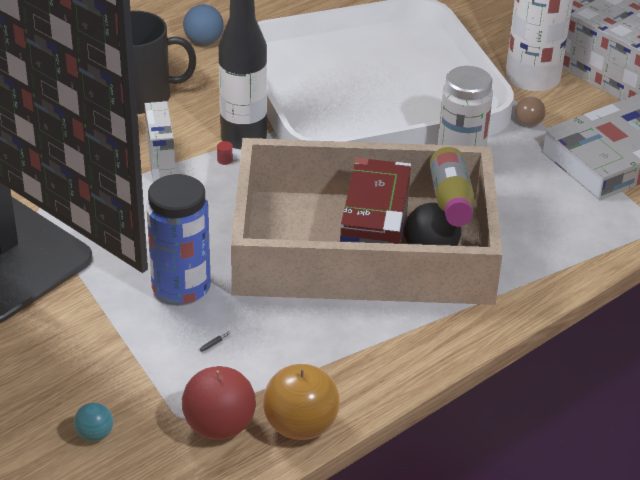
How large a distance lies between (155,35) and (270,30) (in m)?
0.188

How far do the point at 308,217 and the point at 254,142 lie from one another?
11.1 cm

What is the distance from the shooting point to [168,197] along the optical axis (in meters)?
1.582

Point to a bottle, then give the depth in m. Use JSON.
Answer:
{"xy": [452, 185], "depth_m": 1.665}

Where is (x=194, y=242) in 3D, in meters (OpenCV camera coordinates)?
(-0.137, 0.003, 1.603)

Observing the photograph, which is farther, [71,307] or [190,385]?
[71,307]

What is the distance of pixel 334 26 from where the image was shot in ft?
6.879

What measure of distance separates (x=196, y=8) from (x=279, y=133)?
261 millimetres

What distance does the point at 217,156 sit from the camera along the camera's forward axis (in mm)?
1859

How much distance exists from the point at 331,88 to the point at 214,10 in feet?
0.673

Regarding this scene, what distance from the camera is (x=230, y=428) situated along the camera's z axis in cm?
147.3

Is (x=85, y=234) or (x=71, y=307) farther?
(x=71, y=307)

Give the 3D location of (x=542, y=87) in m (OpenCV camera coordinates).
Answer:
(0.302, -0.207, 2.002)

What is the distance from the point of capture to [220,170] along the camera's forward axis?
185.2cm

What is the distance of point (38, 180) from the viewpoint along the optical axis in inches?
60.70

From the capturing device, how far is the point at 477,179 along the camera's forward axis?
5.889 ft

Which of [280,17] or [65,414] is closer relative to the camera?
[65,414]

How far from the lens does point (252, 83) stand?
1.824 m
